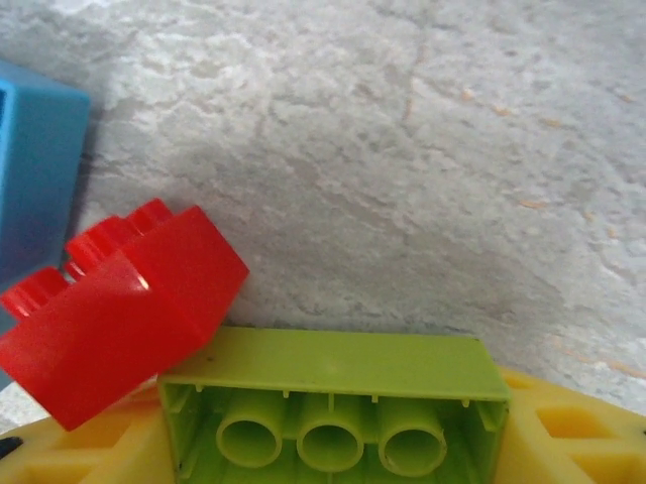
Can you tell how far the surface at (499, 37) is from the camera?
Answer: 7.5 centimetres
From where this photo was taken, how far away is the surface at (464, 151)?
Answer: 8.1 centimetres
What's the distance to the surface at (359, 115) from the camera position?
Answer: 7.9 centimetres
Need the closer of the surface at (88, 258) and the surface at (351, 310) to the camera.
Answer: The surface at (88, 258)
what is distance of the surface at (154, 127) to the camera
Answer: 8.1 centimetres
